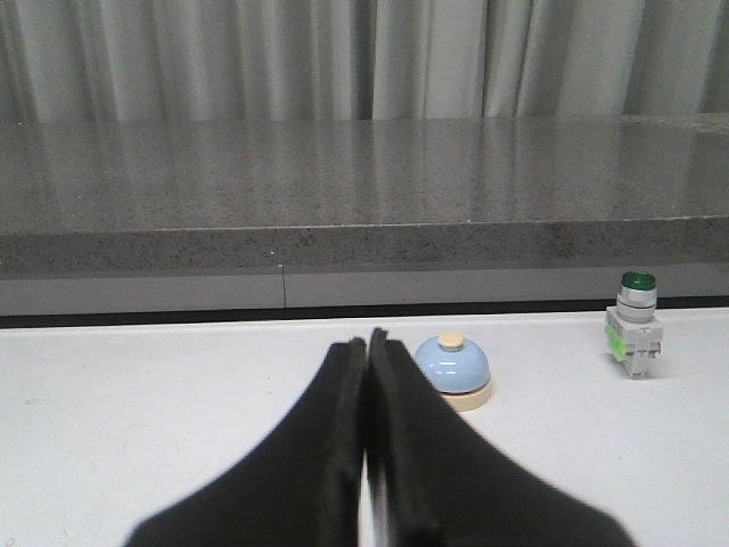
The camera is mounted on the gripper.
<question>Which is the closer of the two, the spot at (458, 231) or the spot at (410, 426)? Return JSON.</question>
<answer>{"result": "spot at (410, 426)"}</answer>
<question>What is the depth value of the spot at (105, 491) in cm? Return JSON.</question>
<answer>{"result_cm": 34.7}</answer>
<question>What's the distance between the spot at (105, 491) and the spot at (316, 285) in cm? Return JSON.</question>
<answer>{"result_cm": 25.4}</answer>
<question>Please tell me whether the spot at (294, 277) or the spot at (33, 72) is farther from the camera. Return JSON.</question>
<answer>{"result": "spot at (33, 72)"}</answer>
